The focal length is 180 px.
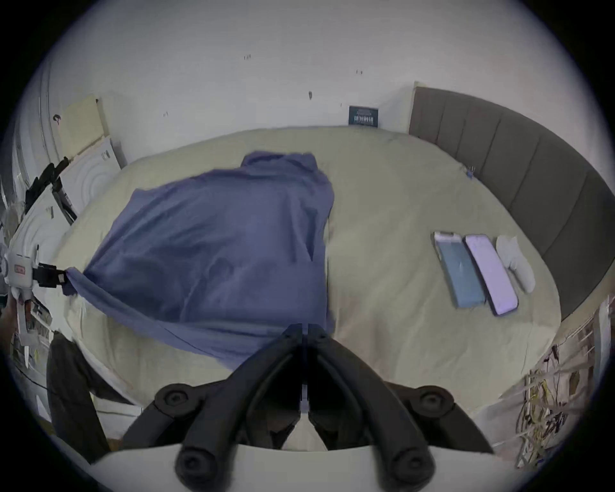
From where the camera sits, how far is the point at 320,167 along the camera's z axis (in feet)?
1.454

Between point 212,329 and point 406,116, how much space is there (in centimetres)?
130.5

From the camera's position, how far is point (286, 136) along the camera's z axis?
2.284 ft

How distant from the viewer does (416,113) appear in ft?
2.263

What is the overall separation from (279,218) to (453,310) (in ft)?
0.960

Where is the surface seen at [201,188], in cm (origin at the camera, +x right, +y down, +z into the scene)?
(-21.8, -11.8, 32.2)

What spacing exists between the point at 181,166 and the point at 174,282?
602 mm

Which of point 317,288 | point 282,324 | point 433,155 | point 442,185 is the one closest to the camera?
point 282,324

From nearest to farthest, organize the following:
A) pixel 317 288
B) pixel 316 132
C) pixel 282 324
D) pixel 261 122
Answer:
1. pixel 282 324
2. pixel 317 288
3. pixel 316 132
4. pixel 261 122

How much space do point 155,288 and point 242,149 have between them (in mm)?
598

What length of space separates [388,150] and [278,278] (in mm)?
579

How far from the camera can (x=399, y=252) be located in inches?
10.12

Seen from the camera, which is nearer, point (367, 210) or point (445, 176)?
point (367, 210)

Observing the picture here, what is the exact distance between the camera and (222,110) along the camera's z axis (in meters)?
0.818

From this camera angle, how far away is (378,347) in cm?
17.5

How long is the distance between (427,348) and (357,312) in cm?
10.1

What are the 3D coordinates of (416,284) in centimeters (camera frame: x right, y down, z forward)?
(15.2, 5.3, 22.2)

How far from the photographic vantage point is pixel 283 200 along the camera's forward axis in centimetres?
30.7

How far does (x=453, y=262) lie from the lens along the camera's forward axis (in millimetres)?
238

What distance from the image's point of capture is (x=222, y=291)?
7.99 inches

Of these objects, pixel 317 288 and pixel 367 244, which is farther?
pixel 367 244

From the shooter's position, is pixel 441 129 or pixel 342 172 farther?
pixel 441 129

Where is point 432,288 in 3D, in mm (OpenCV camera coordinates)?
(178, 60, 215)
